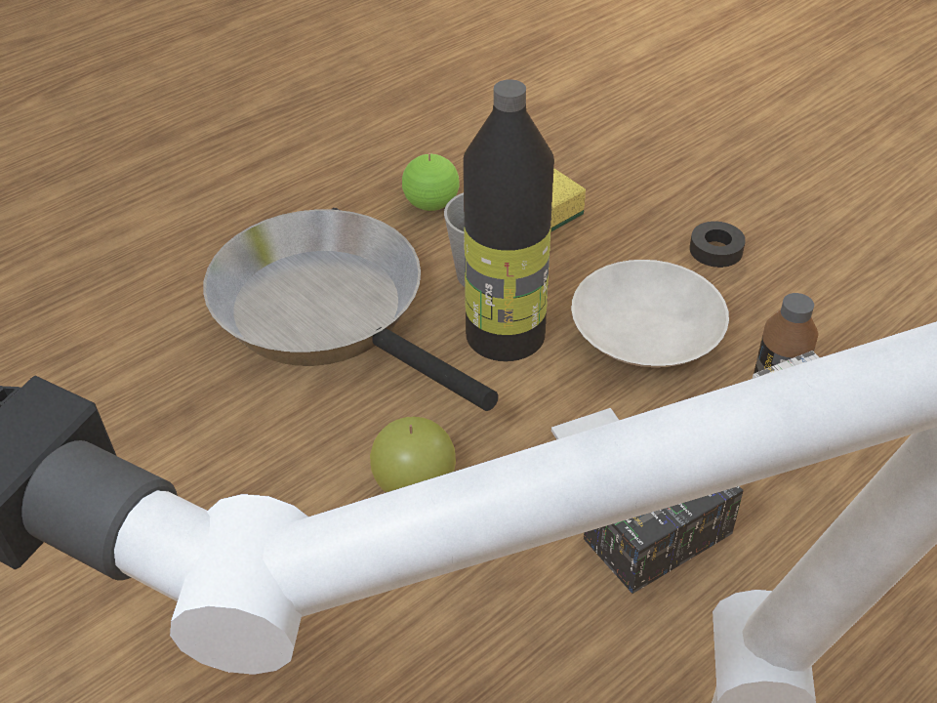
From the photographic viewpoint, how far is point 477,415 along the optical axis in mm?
1187

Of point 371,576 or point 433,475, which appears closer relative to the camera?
point 371,576

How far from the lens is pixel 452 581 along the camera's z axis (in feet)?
3.424

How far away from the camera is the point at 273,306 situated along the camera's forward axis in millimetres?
1303

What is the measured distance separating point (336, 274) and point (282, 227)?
87 millimetres

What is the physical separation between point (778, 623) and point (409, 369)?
1.922 feet

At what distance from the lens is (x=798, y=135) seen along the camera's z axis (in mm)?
1540

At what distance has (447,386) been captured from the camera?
3.741 feet

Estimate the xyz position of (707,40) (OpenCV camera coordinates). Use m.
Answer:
(0.356, -0.464, 1.717)

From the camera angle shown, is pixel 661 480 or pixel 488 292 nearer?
pixel 661 480

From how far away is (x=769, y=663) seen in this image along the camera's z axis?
29.56 inches

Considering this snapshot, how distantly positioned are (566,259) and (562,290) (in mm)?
56

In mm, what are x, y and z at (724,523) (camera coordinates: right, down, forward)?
(234, 158, 1053)

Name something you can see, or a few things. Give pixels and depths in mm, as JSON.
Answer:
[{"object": "pan", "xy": [324, 294], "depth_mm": 1316}, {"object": "bottle", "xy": [507, 229], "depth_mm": 1115}]

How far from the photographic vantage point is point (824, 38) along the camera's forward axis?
171.8 centimetres

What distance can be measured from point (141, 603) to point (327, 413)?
0.271 meters

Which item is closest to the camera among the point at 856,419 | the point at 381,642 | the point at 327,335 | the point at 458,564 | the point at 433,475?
the point at 856,419

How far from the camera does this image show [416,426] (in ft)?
3.538
